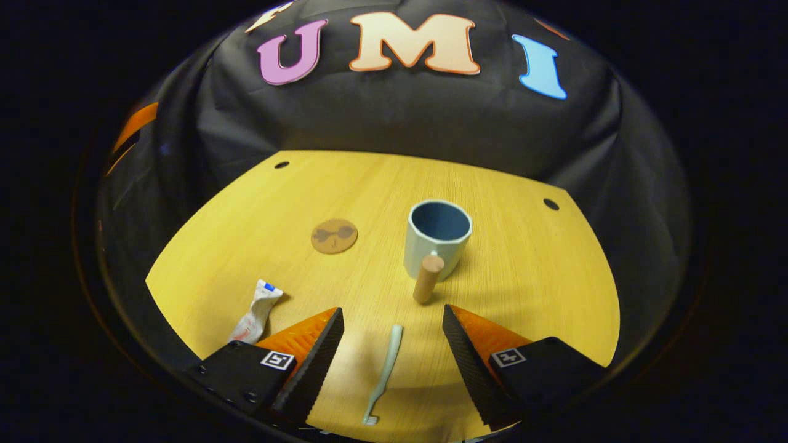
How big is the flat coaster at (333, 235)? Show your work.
Physical size ≈ 9.1 cm
Opposite edges: (311, 244), (356, 229)
Apparent size = √((356 - 311)² + (244 - 229)²) = 47 px
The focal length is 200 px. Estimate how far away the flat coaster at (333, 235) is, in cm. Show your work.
Depth = focal length · physical size / apparent size = 200 · 9.1 / 47 = 38.7 cm
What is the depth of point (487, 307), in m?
0.256
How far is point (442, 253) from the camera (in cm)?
23.2
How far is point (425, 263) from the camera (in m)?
0.203
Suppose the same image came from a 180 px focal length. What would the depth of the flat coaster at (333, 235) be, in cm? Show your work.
Depth = focal length · physical size / apparent size = 180 · 9.1 / 47 = 34.9 cm
